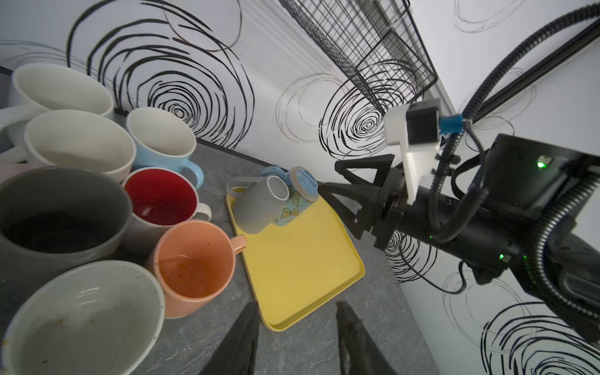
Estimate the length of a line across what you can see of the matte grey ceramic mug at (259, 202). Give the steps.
True size ≈ 11.6 cm
Opposite edges: (231, 208), (289, 197)
Size in pixels = √((289 − 231)² + (208 − 197)²) = 59 px
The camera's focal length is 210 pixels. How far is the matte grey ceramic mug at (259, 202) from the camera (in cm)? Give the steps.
Depth = focal length × true size / size in pixels = 210 × 11.6 / 59 = 41.3 cm
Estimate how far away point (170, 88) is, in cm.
41.0
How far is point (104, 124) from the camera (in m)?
0.241
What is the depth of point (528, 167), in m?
0.176
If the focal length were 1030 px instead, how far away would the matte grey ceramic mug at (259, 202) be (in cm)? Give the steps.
Depth = focal length × true size / size in pixels = 1030 × 11.6 / 59 = 202.5 cm
